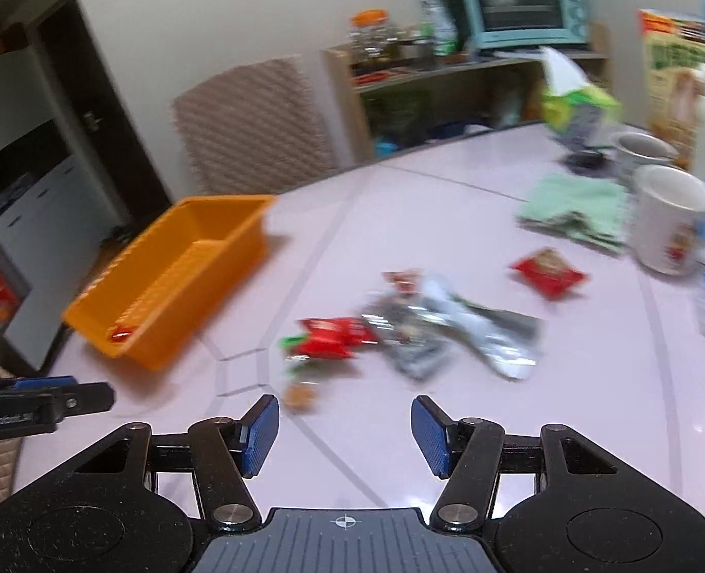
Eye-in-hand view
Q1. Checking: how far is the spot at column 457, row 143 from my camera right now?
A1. Around 61.7 cm.

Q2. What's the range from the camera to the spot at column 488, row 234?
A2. Around 40.6 cm.

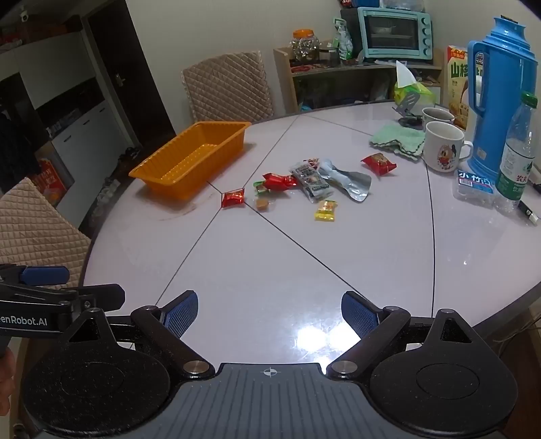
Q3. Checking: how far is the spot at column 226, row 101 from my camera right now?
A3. Around 119.2 cm.

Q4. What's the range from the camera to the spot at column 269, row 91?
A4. Around 128.6 cm.

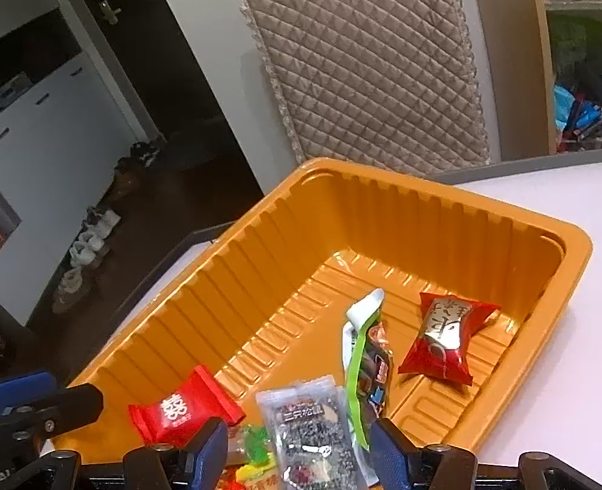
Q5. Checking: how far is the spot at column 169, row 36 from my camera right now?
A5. Around 250.4 cm.

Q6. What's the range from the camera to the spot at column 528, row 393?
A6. Around 21.7 cm.

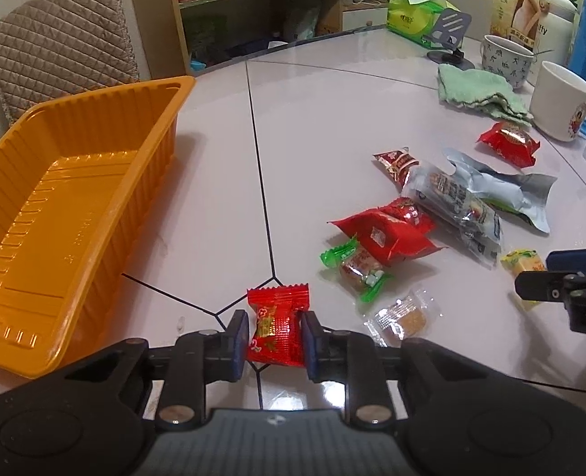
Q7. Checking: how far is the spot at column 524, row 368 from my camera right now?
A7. Around 16.3 cm.

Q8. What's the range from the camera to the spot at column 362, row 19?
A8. Around 104.6 cm.

